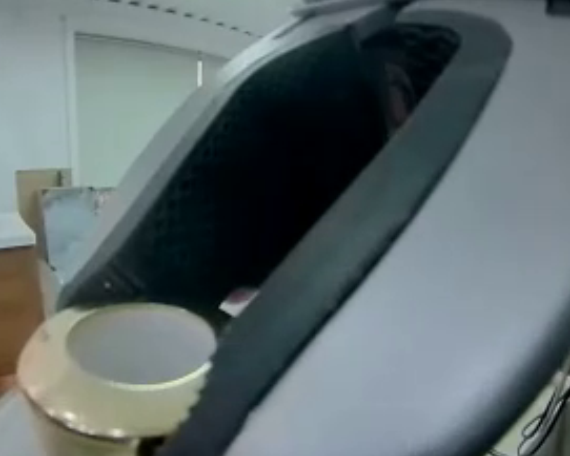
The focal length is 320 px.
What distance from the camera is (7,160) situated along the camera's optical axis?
2.489m

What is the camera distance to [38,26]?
2.597 meters

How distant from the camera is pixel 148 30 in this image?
3.600 metres

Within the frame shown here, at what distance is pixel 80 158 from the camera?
3.193 m

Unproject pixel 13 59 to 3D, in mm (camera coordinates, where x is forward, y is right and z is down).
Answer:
(2436, -2563, -1994)

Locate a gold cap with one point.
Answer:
[118, 391]

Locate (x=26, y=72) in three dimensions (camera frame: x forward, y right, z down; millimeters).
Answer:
(2560, -2493, -1859)

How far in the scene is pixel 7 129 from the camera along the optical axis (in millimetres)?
2462

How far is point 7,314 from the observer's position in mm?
538

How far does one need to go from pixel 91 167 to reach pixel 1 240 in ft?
10.796

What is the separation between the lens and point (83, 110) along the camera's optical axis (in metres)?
3.141

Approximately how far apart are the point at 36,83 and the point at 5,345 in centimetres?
342.2

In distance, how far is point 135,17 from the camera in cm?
344.3
